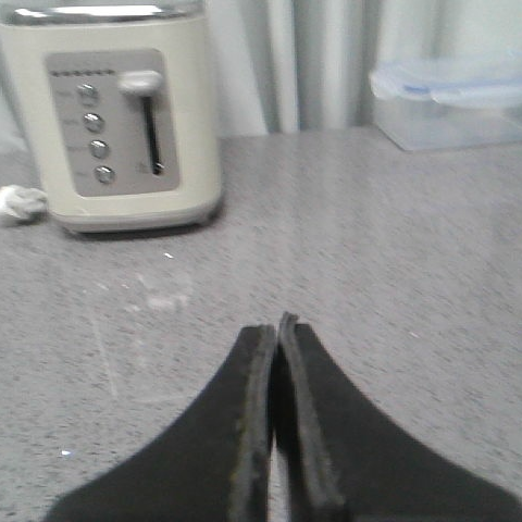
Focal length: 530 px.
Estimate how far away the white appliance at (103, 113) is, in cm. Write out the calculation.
Physical size ≈ 14.3 cm
Edges: (23, 122), (212, 102)
Size in the image = √((212 - 23)² + (122 - 102)²) = 190 px
Distance = focal length × physical size / size in the image = 530 × 14.3 / 190 = 39.9 cm
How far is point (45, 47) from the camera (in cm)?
37.0
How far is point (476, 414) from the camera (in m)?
0.285
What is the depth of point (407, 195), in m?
0.522
